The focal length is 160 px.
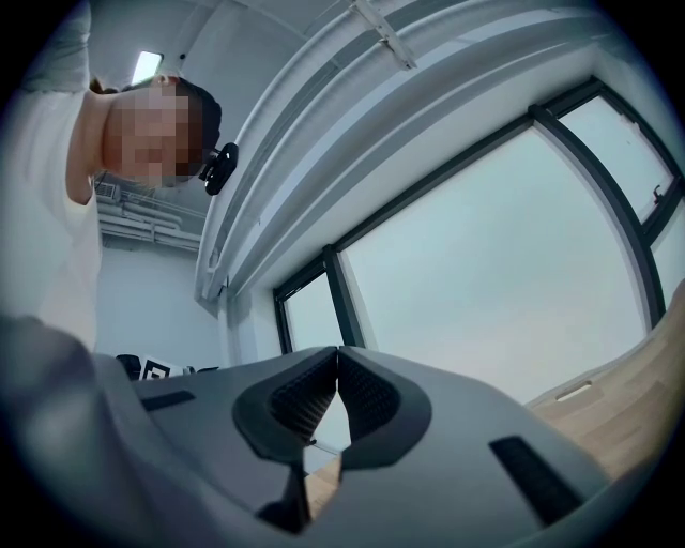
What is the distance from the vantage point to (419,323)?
80.3 centimetres

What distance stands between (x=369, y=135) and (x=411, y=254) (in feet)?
2.293

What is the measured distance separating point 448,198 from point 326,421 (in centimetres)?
189.6

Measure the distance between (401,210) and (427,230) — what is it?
0.713 ft

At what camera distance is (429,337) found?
75.3 cm

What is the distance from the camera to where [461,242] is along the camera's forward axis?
2.286 ft

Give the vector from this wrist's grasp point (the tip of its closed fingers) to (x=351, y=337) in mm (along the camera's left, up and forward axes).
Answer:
(-70, -362, 856)

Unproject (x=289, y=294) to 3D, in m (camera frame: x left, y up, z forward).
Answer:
(0.521, -0.236, 1.563)

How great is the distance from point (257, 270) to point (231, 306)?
0.916m

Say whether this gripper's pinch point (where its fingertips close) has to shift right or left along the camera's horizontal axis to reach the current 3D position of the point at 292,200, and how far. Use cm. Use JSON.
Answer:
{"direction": "left", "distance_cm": 32.4}

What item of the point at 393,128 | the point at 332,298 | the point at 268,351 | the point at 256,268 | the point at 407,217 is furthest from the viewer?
the point at 256,268

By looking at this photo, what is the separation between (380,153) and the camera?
67.0 centimetres

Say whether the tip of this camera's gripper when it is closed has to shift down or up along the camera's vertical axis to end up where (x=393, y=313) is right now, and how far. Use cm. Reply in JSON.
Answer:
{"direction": "down", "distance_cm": 19.4}

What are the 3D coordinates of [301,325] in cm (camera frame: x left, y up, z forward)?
(38.0, -51.6, 145.5)

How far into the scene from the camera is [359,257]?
112.7cm

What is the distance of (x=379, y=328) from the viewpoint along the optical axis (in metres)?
0.963

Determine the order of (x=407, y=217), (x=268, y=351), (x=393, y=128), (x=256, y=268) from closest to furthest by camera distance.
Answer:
(x=393, y=128) → (x=407, y=217) → (x=268, y=351) → (x=256, y=268)

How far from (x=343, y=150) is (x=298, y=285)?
113.1 cm

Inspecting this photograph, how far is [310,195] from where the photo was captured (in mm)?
1002

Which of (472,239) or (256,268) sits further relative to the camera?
(256,268)

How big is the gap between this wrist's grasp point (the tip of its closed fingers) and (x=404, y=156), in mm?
847

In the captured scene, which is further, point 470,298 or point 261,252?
point 261,252

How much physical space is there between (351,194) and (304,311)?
1.076 m

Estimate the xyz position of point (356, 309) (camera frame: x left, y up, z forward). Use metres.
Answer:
(-0.105, -0.261, 1.072)

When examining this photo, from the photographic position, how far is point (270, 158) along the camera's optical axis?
0.709m

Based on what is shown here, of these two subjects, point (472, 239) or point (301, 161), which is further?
point (301, 161)

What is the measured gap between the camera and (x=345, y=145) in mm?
745
